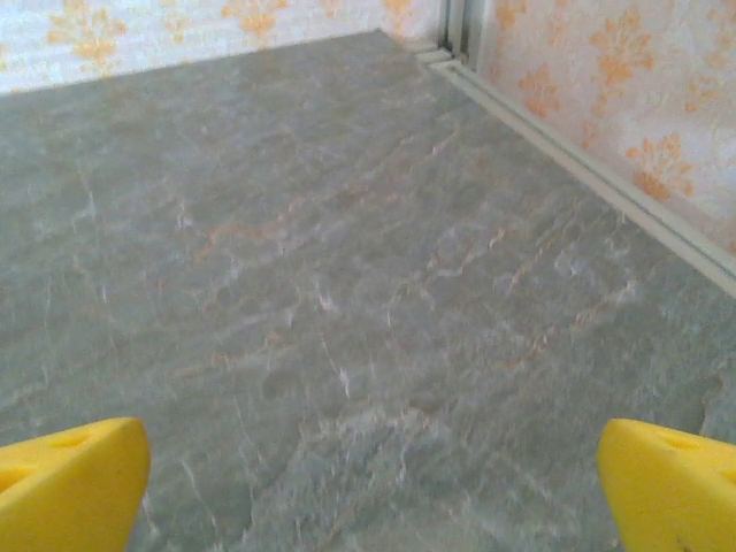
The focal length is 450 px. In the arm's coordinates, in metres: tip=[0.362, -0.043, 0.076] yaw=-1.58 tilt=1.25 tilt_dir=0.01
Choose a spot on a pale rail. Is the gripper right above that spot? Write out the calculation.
Pale rail: pixel (598, 184)
Where the gripper would land: (386, 532)
Offset right in the picture ≈ 0.128 m
Offset up in the picture ≈ 0.178 m
Picture right, in the arm's axes = (cos(yaw), sin(yaw)) = (cos(-1.58), sin(-1.58)) = (-0.009, -1.000)
Picture up, in the arm's axes = (-sin(yaw), cos(yaw)) = (1.000, -0.009)
Move = offset right × picture right + offset up × picture up = 0.128 × (-0.009, -1.000) + 0.178 × (1.000, -0.009) = (0.177, -0.130) m
New position = tip + move = (0.362, -0.043) + (0.177, -0.130) = (0.539, -0.173) m
Length of the move = √(0.177² + (-0.130)²) = 0.220 m
Lined up (within 0.02 m)? 0.220 ≥ 0.02, so no
